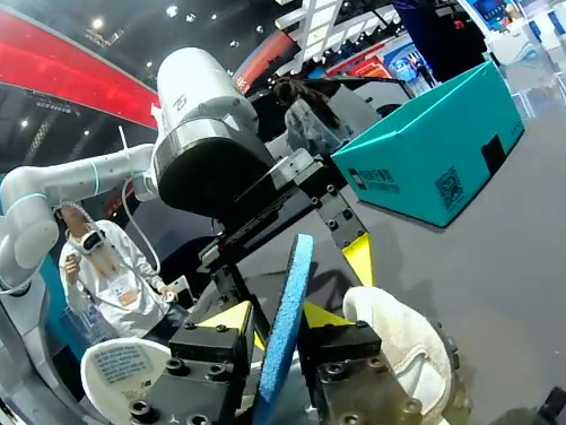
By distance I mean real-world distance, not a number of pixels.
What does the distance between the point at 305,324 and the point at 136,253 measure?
136.6 cm

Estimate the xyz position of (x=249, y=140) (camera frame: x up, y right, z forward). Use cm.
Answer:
(5.6, -2.6, 17.9)

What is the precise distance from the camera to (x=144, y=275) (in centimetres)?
112.6

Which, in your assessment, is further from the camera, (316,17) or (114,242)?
(316,17)

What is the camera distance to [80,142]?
4236mm

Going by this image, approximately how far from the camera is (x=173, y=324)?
1087 millimetres

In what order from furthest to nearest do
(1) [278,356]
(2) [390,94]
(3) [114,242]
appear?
(2) [390,94] → (3) [114,242] → (1) [278,356]

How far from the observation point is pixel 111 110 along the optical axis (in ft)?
14.313

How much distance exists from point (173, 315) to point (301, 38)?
7.413 metres

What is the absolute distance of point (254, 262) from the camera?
0.766 metres

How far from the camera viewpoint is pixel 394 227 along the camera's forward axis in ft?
1.210

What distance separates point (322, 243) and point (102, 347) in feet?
1.588

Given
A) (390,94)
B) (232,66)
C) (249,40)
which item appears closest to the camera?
(390,94)

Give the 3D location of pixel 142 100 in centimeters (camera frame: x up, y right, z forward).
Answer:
(294.6, -360.3, 495.8)

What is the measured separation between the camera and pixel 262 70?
5634 millimetres

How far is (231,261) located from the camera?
20.3cm

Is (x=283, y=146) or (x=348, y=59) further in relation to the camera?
(x=348, y=59)

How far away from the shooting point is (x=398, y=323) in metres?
0.082

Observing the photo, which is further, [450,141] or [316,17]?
[316,17]

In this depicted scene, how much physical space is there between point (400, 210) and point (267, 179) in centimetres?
29.9

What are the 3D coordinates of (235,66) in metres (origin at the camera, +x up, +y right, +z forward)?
(4.130, -1.301, 5.765)

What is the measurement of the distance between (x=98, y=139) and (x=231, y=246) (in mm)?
6779

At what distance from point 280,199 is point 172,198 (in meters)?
0.081
